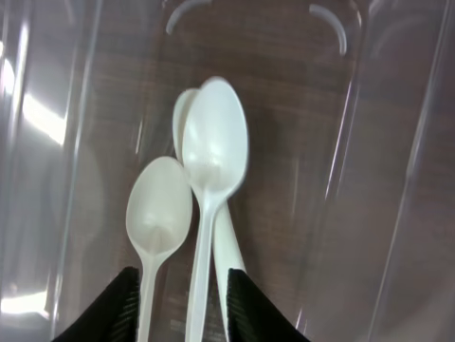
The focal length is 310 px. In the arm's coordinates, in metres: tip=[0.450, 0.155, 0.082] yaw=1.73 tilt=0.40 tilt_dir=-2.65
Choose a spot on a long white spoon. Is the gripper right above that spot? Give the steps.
Long white spoon: at (213, 151)
Where the gripper would land: (202, 226)
Error right in the picture ≈ 0.006 m
Error up in the picture ≈ 0.042 m
Picture right, in the arm's axes = (cos(yaw), sin(yaw)) = (cos(1.73), sin(1.73)) = (-0.159, 0.987)
Picture up, in the arm's axes = (-sin(yaw), cos(yaw)) = (-0.987, -0.159)
Move = error right · picture right + error up · picture up = 0.006 · (-0.159, 0.987) + 0.042 · (-0.987, -0.159) = (-0.042, -0.001) m
New position = tip + move = (0.450, 0.155) + (-0.042, -0.001) = (0.408, 0.154) m
Length of the move = √((-0.042)² + (-0.001)²) = 0.042 m
Lined up (within 0.02 m)? 0.042 ≥ 0.02, so no
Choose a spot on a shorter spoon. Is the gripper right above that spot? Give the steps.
Shorter spoon: at (158, 209)
Where the gripper would land: (202, 226)
Error right in the picture ≈ -0.026 m
Error up in the picture ≈ 0.008 m
Picture right, in the arm's axes = (cos(yaw), sin(yaw)) = (cos(1.73), sin(1.73)) = (-0.159, 0.987)
Picture up, in the arm's axes = (-sin(yaw), cos(yaw)) = (-0.987, -0.159)
Move = error right · picture right + error up · picture up = -0.026 · (-0.159, 0.987) + 0.008 · (-0.987, -0.159) = (-0.004, -0.027) m
New position = tip + move = (0.450, 0.155) + (-0.004, -0.027) = (0.446, 0.128) m
Length of the move = √((-0.004)² + (-0.027)²) = 0.027 m
Lined up (within 0.02 m)? 0.027 ≥ 0.02, so no
